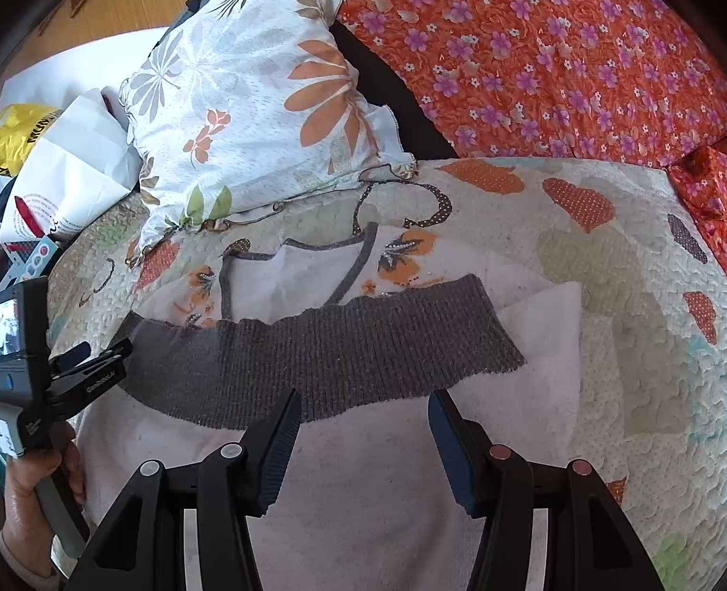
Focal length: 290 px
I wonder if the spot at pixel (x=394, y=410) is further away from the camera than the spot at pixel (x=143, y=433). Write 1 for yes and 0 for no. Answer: 0
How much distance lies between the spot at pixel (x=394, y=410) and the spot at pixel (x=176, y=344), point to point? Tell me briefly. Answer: About 20.0 cm, straight-line.
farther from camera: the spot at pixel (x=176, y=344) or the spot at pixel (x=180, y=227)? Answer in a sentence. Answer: I'd go with the spot at pixel (x=180, y=227).
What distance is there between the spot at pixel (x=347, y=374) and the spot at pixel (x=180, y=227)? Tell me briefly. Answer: Close to 38.2 cm.
